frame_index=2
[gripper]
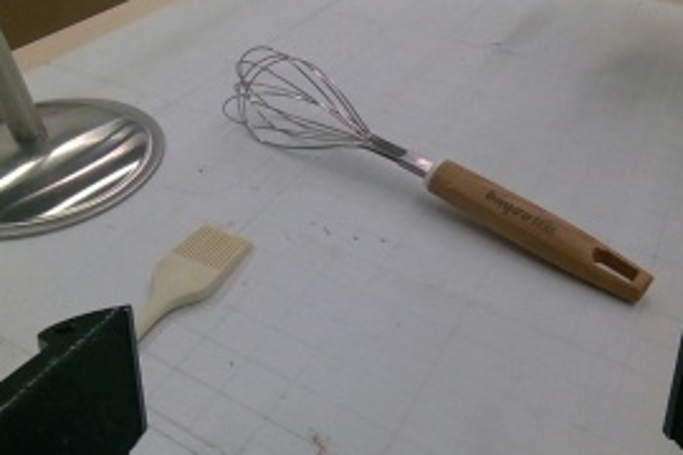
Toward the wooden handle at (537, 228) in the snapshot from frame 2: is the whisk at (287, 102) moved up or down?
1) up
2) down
2
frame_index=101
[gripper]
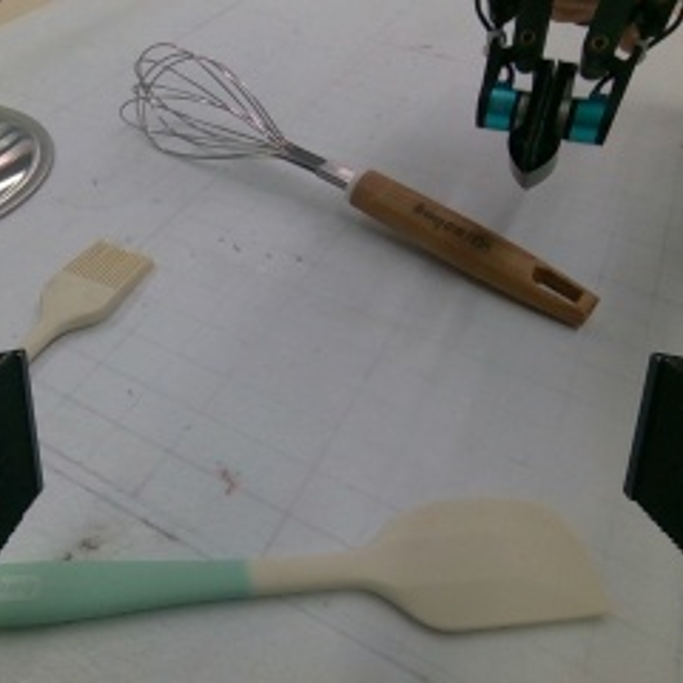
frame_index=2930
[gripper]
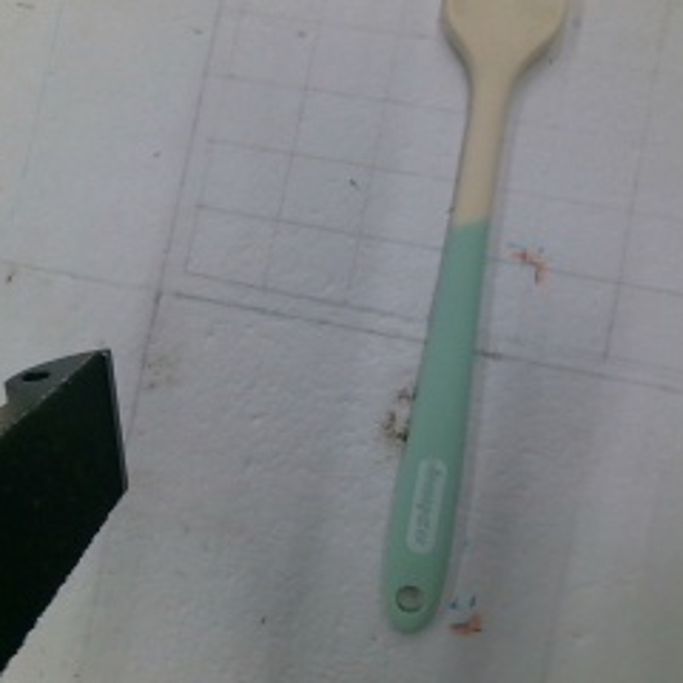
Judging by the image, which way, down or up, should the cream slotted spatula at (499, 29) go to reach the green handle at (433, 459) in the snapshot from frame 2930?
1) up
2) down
2
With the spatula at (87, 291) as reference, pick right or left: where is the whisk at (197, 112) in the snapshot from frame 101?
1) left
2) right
2
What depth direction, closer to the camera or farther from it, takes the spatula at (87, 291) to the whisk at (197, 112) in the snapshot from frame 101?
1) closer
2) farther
2
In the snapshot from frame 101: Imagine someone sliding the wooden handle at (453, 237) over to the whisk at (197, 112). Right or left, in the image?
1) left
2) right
1
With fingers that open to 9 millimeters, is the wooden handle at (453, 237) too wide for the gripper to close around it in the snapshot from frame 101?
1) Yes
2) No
1
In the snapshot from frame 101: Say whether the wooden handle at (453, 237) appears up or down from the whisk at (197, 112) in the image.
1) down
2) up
1
